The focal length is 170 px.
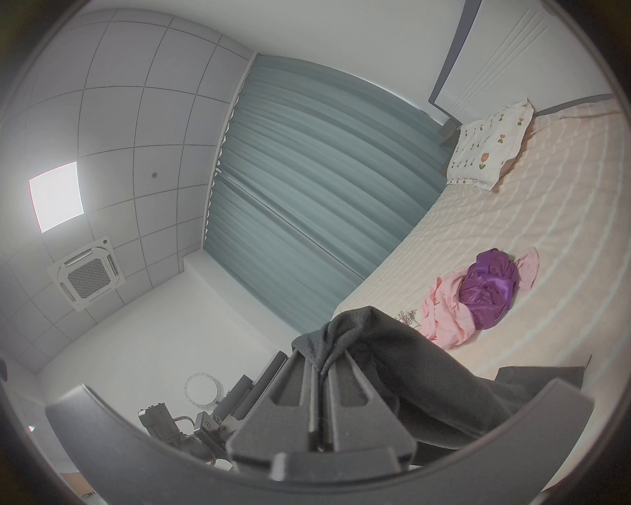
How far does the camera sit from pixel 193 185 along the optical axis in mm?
2047

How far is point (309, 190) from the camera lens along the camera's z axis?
179.1 centimetres

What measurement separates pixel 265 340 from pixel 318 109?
10.518ft

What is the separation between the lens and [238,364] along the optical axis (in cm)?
226.3

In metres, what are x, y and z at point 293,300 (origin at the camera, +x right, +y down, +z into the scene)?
(-0.332, 0.729, 2.578)

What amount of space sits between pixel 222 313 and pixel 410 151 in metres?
3.535

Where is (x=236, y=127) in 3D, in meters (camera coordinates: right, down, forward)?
(-1.028, -1.643, 1.801)

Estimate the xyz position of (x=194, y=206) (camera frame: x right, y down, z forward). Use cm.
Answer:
(-192.4, -73.9, 230.8)

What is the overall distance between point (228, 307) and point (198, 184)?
202.2 cm

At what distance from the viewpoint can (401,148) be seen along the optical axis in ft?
4.227

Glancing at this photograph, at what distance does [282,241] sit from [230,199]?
105.1 centimetres

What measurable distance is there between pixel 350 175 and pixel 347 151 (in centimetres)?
23.7

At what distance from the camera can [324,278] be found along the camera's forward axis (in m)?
2.175

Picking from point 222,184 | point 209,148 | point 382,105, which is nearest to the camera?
point 382,105

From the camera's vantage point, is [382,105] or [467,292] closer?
[467,292]

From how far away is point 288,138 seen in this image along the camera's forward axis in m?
1.635

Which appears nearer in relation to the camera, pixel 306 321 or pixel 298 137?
pixel 298 137

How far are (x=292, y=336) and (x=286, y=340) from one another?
0.363ft

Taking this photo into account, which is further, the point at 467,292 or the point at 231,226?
the point at 231,226

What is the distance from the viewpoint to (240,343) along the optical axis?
2.526m

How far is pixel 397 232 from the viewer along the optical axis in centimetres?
160.1

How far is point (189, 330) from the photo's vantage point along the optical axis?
2.249 metres

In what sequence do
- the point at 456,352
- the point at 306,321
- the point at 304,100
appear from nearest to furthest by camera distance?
the point at 456,352 → the point at 304,100 → the point at 306,321
